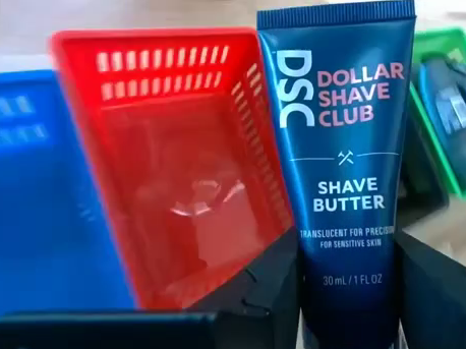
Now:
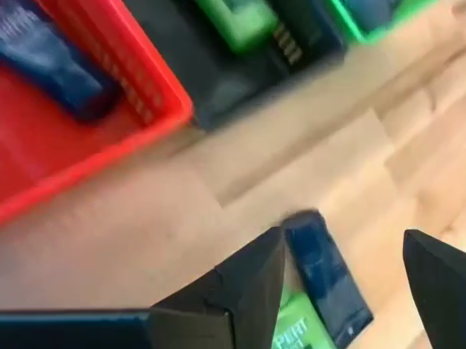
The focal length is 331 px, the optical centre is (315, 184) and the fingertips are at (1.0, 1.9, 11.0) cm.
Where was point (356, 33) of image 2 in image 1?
[457, 191]
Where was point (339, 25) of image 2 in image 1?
[446, 185]
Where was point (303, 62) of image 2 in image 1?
[407, 202]
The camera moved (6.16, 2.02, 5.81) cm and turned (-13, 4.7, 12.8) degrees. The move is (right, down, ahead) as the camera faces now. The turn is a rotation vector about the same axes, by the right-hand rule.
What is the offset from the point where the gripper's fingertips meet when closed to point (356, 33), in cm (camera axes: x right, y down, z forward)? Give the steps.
In image 1: (457, 191)
Lens distortion: small
Corrected for the turn = (457, 191) rotated by (13, -4.7, -12.8) degrees = (420, 87)
Shift in x = 420 - 356 = 64 px
Pixels from centre = 420 - 315 = 105 px
Depth = (focal length · move right - pixels from centre · move ahead) / shift = (331 · 6.16 - 105 · 5.81) / 64 = (2038.96 - 610.05) / 64 = 1428.91 / 64 = 22.3 cm
Right of the camera = (x - centre x) · depth / focal length = (356 - 315) · 22.3 / 331 = 2.8 cm
Down from the camera = (y - centre y) · depth / focal length = (33 - 184) · 22.3 / 331 = -10.2 cm
Offset = (right, down, depth) - fingertips = (2.8, -10.2, 22.3) - (1.0, 1.9, 11.0) = (1.8, -12.1, 11.3) cm
Is that point where the fingertips would close? no
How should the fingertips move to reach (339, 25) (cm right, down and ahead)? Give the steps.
In image 1: (446, 185)
Lens distortion: small
Corrected for the turn = (446, 185) rotated by (13, -4.7, -12.8) degrees = (408, 84)
Shift in x = 408 - 339 = 69 px
Pixels from centre = 408 - 315 = 93 px
Depth = (focal length · move right - pixels from centre · move ahead) / shift = (331 · 6.16 - 93 · 5.81) / 69 = (2038.96 - 540.33) / 69 = 1498.63 / 69 = 21.7 cm
Right of the camera = (x - centre x) · depth / focal length = (339 - 315) · 21.7 / 331 = 1.6 cm
Down from the camera = (y - centre y) · depth / focal length = (25 - 184) · 21.7 / 331 = -10.4 cm
Offset = (right, down, depth) - fingertips = (1.6, -10.4, 21.7) - (1.0, 1.9, 11.0) = (0.6, -12.3, 10.7) cm
Is that point where the fingertips would close? no
